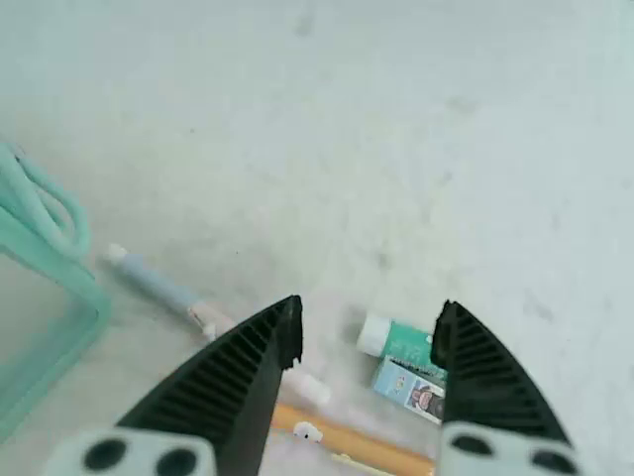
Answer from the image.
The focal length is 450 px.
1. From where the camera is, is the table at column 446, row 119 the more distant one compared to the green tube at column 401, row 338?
yes
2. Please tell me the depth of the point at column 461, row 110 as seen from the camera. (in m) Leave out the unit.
0.295
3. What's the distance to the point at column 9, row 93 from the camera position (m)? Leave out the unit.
0.298
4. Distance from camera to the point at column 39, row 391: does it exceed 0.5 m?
no
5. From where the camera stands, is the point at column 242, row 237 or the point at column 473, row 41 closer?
point at column 242, row 237
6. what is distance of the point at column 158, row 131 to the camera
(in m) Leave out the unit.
0.286
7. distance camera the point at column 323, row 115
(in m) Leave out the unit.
0.292
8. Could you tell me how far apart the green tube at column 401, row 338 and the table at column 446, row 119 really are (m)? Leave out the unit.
0.154
